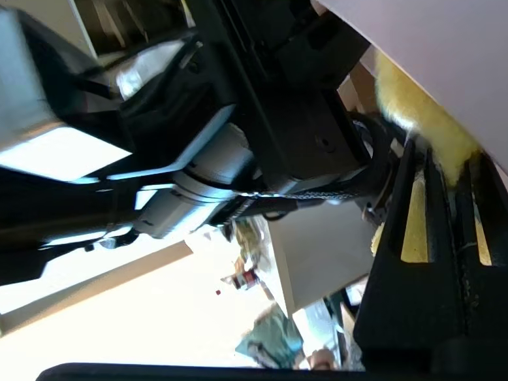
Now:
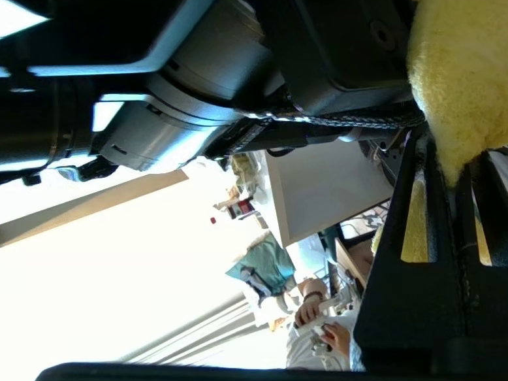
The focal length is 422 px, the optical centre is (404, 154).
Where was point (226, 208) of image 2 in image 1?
[231, 279]
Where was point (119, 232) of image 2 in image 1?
[124, 313]
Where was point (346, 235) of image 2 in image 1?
[352, 300]
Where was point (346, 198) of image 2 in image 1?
[350, 262]
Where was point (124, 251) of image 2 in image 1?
[129, 332]
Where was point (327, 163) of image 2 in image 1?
[330, 227]
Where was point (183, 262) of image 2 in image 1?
[188, 340]
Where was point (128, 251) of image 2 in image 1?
[133, 332]
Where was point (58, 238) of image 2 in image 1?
[62, 322]
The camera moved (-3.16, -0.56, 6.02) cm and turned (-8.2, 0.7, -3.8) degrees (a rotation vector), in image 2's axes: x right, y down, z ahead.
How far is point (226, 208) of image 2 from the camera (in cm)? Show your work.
Same point in image 1: (231, 279)
Lens distortion: small
Without the rotation = (231, 279) rotated by (8.2, -0.7, 3.8) degrees = (224, 205)
Parallax in y = 205 − 208 = -3 px, too small to triangulate
Estimated depth ≈ 171.5 cm
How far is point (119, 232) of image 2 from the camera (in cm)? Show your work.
Same point in image 1: (124, 313)
Lens distortion: small
Without the rotation = (124, 313) rotated by (8.2, -0.7, 3.8) degrees = (120, 230)
Parallax in y = 230 − 232 = -2 px, too small to triangulate
Estimated depth ≈ 318.7 cm
